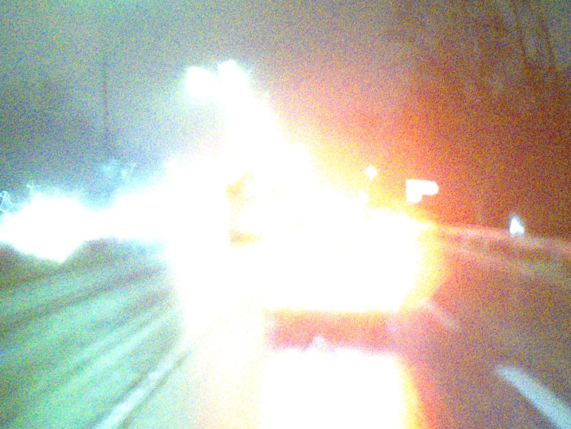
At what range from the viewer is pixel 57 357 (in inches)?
338

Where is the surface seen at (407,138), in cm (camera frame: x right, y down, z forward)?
(797, -476, 5410)

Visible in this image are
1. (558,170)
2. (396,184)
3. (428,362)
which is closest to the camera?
(428,362)

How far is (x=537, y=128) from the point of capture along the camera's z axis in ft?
109

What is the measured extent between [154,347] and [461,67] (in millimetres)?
28068

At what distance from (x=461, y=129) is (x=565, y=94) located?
5392 mm

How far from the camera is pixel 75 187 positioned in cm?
2713

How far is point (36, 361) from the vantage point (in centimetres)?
826

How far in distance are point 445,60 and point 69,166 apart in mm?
16664

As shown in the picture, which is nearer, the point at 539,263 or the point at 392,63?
the point at 539,263

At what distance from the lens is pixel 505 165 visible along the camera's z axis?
34.0 meters

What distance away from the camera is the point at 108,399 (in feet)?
21.7

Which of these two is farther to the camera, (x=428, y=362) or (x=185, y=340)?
(x=185, y=340)

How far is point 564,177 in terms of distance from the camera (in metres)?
36.6

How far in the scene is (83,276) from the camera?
17.5 meters

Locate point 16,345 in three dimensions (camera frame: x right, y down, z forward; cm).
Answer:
(-293, 136, 929)

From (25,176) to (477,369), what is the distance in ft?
169

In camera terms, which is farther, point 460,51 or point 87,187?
point 460,51

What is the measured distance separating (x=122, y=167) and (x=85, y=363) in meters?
19.9

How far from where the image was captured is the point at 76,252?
22.8 m

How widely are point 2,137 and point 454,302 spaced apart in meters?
46.5

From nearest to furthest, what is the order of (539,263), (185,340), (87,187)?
(185,340) < (539,263) < (87,187)

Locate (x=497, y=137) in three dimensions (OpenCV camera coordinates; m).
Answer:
(8.68, -3.00, 33.56)
